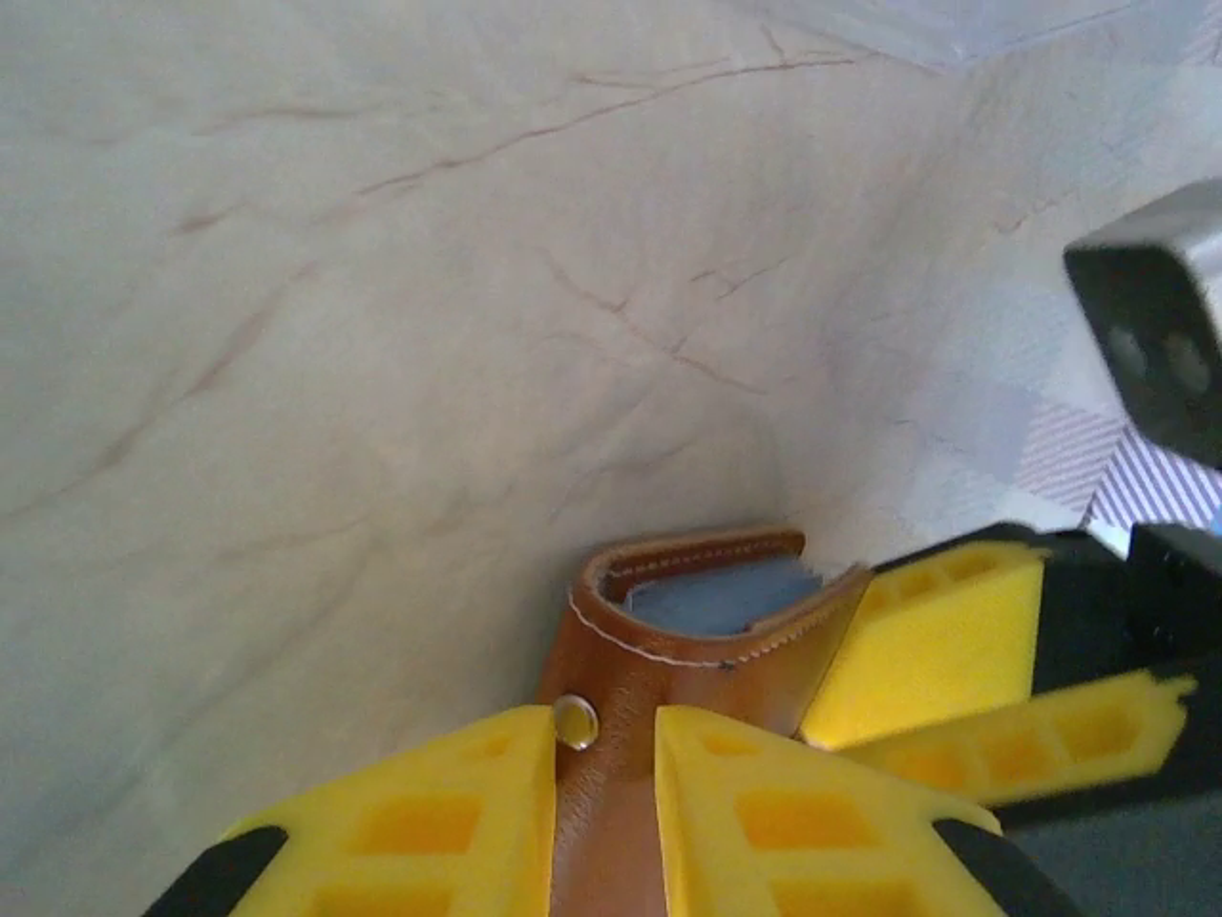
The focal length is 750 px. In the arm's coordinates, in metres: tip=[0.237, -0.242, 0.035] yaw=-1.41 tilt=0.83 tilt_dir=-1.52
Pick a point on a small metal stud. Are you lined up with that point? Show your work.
Small metal stud: pixel (573, 721)
Spot straight below the gripper: (579, 724)
Offset right in the image ~ 0.001 m
Offset up in the image ~ -0.002 m
Image right, in the arm's axes = (cos(yaw), sin(yaw)) = (cos(-1.41), sin(-1.41)) = (0.160, -0.987)
Image up, in the arm's axes = (-sin(yaw), cos(yaw)) = (0.987, 0.160)
Move = offset right * image right + offset up * image up = 0.001 * (0.160, -0.987) + (-0.002) * (0.987, 0.160) = (-0.002, -0.001) m
Goal = tip + move = (0.237, -0.242) + (-0.002, -0.001) = (0.235, -0.243) m
Distance to move = sqrt((-0.002)**2 + (-0.001)**2) = 0.002 m
Lined up (within 0.02 m)? 0.002 < 0.02, so yes
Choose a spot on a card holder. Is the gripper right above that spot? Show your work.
Card holder: pixel (642, 669)
Spot straight below the gripper: (579, 724)
Offset right in the image ~ 0.008 m
Offset up in the image ~ 0.006 m
Image right, in the arm's axes = (cos(yaw), sin(yaw)) = (cos(-1.41), sin(-1.41)) = (0.160, -0.987)
Image up, in the arm's axes = (-sin(yaw), cos(yaw)) = (0.987, 0.160)
Move = offset right * image right + offset up * image up = 0.008 * (0.160, -0.987) + 0.006 * (0.987, 0.160) = (0.007, -0.007) m
Goal = tip + move = (0.237, -0.242) + (0.007, -0.007) = (0.244, -0.249) m
Distance to move = sqrt(0.007**2 + (-0.007)**2) = 0.010 m
Lined up (within 0.02 m)? 0.010 < 0.02, so yes
